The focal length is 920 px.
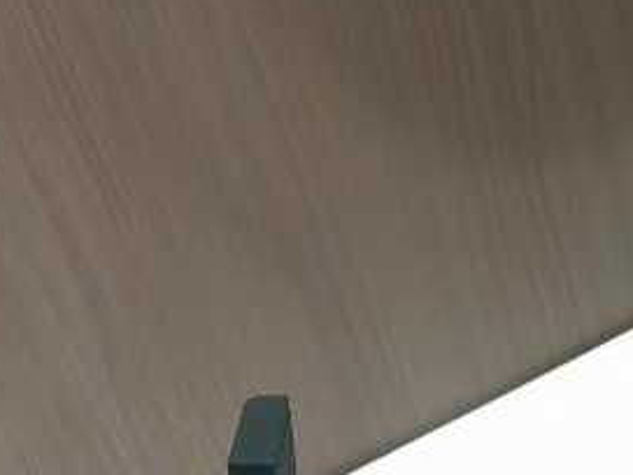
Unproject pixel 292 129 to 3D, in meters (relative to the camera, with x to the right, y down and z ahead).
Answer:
(-0.009, -0.043, 0.371)

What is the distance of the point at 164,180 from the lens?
362mm

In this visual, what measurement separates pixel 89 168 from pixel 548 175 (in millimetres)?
199

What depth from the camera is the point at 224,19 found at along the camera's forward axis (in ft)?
1.151

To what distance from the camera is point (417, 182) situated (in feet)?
1.296

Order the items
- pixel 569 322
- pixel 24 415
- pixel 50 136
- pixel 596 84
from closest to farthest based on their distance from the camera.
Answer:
pixel 50 136 → pixel 24 415 → pixel 596 84 → pixel 569 322

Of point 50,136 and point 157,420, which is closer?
point 50,136

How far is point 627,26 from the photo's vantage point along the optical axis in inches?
15.89

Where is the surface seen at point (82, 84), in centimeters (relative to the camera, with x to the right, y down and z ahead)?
(-8.2, -5.5, 34.3)

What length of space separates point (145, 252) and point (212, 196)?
34 millimetres

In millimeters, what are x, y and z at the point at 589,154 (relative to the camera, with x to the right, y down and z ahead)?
(128, -39, 418)

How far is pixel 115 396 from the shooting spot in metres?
0.382

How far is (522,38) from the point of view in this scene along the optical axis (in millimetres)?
390

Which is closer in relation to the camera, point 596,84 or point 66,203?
point 66,203

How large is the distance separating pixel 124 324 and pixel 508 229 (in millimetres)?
172

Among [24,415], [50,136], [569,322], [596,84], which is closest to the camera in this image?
[50,136]

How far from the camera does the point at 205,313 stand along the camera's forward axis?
38.3 cm

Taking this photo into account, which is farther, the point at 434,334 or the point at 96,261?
the point at 434,334

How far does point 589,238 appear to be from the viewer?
1.418 feet

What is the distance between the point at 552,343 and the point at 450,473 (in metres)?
0.087

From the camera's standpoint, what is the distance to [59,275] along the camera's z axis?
14.22 inches

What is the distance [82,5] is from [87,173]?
6.0 centimetres

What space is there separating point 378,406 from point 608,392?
0.109 meters
